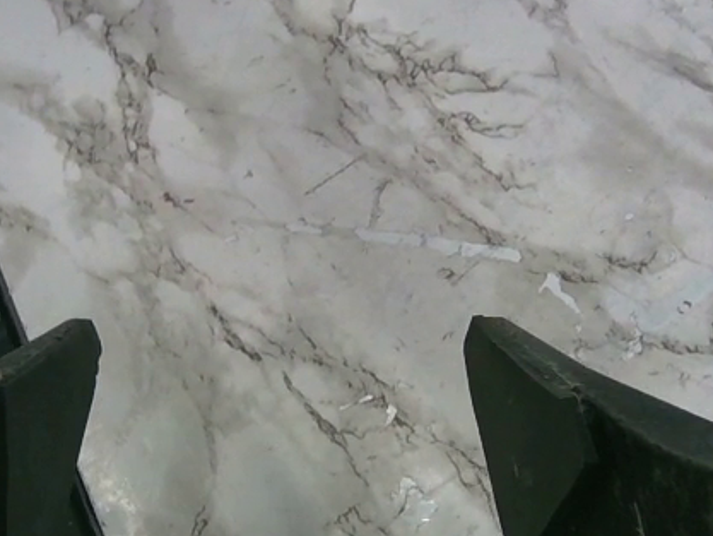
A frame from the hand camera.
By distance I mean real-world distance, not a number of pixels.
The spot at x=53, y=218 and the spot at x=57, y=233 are 1 centimeter apart.
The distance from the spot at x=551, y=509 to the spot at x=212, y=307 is 17 centimeters.
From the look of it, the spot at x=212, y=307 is 25 centimeters from the camera.
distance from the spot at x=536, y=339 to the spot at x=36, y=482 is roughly 9 centimeters
